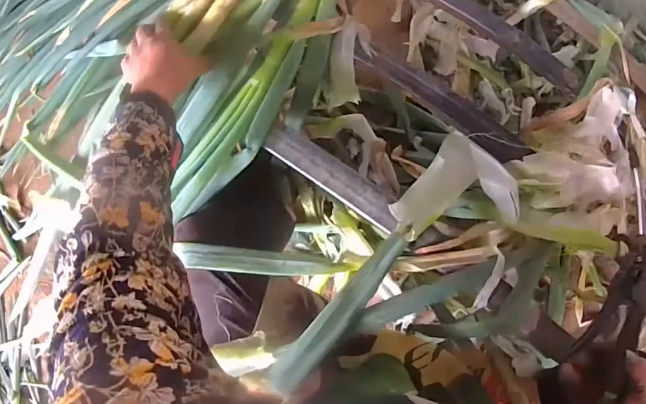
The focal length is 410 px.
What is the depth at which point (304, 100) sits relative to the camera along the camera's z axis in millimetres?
572

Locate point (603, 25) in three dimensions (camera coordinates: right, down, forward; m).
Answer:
(0.491, -0.323, 0.550)

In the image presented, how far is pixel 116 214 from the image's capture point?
276 mm

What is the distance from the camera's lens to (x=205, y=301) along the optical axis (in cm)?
45.0

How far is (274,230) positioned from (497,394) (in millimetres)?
471

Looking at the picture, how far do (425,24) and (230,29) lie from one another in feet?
1.877

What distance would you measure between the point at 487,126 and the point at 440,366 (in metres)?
0.369

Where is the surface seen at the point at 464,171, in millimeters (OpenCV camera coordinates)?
(182, -41, 506)

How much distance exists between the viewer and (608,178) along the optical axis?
1.466ft

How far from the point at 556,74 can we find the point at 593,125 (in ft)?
0.317

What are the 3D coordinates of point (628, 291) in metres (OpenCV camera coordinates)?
(0.301, 0.079, 0.314)

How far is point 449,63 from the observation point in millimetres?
874

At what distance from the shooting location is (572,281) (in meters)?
0.792

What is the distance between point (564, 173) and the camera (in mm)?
466

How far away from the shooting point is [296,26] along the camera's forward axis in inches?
20.09

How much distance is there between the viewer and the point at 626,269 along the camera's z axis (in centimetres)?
32.0

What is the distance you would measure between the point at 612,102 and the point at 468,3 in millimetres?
272
